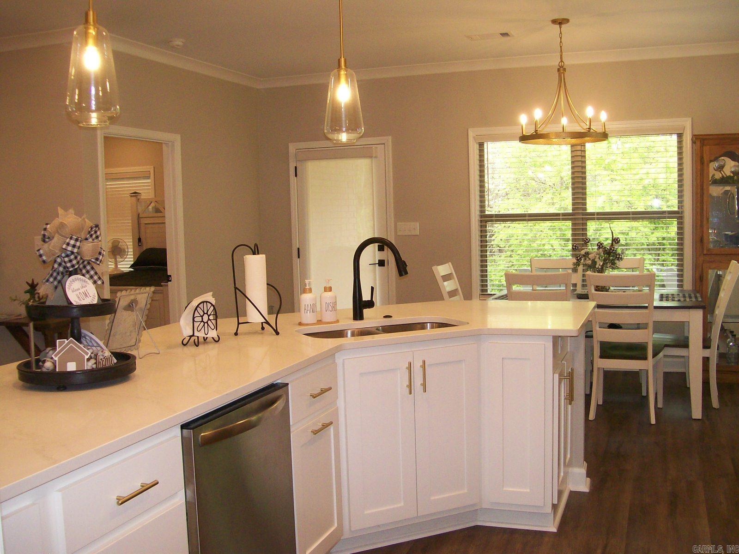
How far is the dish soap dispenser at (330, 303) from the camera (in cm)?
352.0
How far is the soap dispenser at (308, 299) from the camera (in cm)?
348.1
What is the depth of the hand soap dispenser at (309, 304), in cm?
348.1
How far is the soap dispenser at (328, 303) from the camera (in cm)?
352.0
